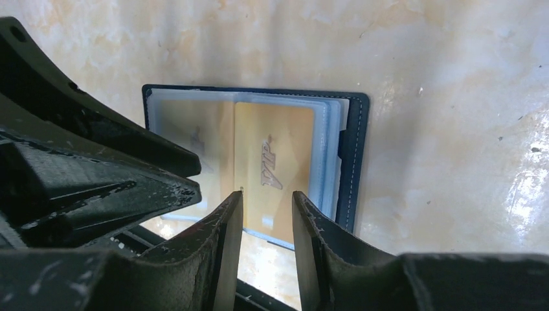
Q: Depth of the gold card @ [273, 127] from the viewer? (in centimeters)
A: 17 centimeters
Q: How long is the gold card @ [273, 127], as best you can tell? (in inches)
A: 3 inches
